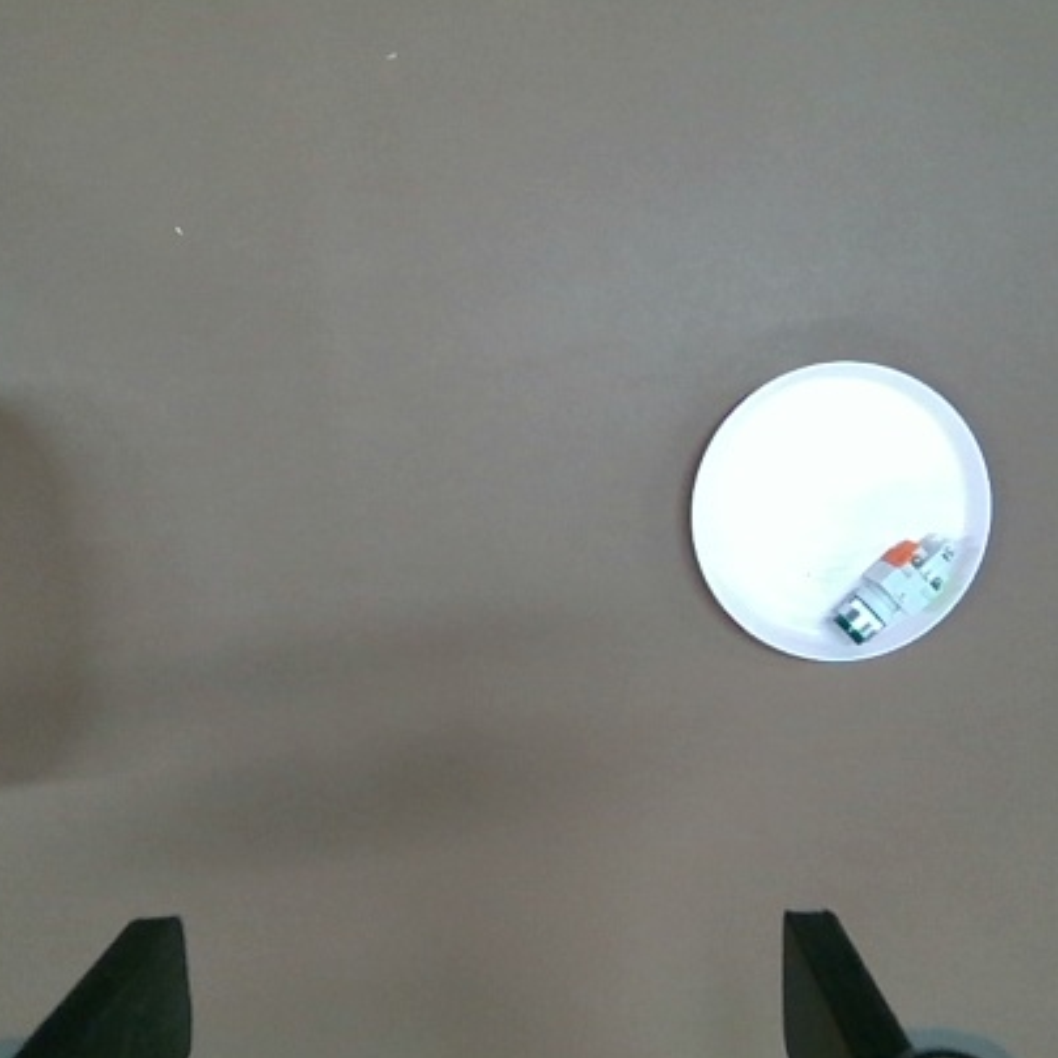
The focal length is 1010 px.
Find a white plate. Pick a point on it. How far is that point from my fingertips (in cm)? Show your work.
Where the fingertips would meet: pixel (485, 933), depth ≈ 16.4 cm
White plate: pixel (845, 458), depth ≈ 62.7 cm
Ahead = object depth − fingertip depth = 62.7 − 16.4 = 46.3 cm
Right of the fingertips ≈ 19.2 cm
Down from the fingertips ≈ -12.6 cm
Total distance = √(ahead² + right² + down²) = √(46.3² + 19.2² + (-12.6)²) = 51.7 cm
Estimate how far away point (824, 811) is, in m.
0.661
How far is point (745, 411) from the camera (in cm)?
61.9
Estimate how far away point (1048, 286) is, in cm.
61.8
